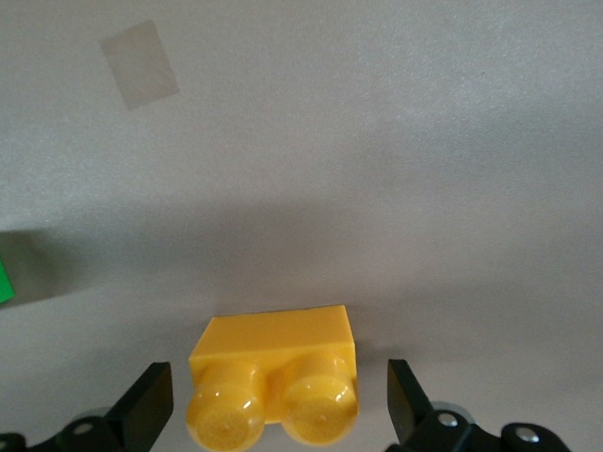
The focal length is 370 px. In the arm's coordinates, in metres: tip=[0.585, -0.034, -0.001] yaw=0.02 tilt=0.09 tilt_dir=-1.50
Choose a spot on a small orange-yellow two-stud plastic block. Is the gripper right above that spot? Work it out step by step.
Small orange-yellow two-stud plastic block: at (267, 367)
Where the gripper would land: (281, 367)
Offset right in the image ≈ -0.004 m
Offset up in the image ≈ 0.014 m
Image right, in the arm's axes = (cos(yaw), sin(yaw)) = (cos(0.02), sin(0.02)) = (1.000, 0.020)
Image up, in the arm's axes = (-sin(yaw), cos(yaw)) = (-0.020, 1.000)
Move = offset right × image right + offset up × image up = -0.004 × (1.000, 0.020) + 0.014 × (-0.020, 1.000) = (-0.004, 0.014) m
New position = tip + move = (0.585, -0.034) + (-0.004, 0.014) = (0.581, -0.020) m
Length of the move = √((-0.004)² + 0.014²) = 0.015 m
Lined up (within 0.02 m)? 0.015 < 0.02, so yes
